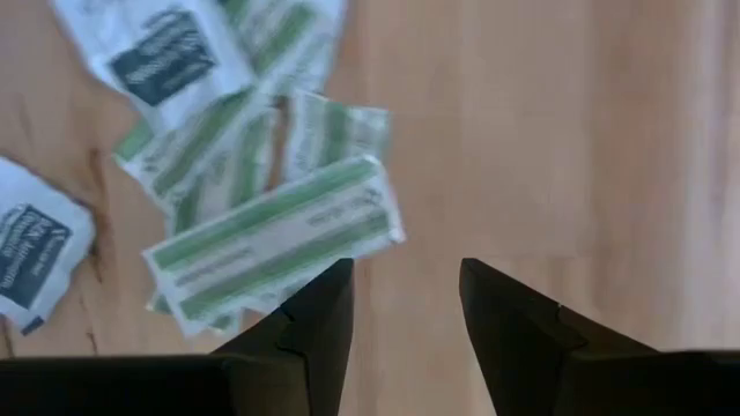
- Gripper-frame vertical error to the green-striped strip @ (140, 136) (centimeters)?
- 3.3 cm up.
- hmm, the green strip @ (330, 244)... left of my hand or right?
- Left.
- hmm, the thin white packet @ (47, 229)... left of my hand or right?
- Left.
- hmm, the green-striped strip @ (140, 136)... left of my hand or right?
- Left.
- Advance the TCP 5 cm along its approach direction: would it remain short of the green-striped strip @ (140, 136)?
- Nope.
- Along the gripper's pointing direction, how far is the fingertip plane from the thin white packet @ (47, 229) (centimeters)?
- 3.0 cm.
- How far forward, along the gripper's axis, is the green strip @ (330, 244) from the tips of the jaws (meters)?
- 0.027 m.
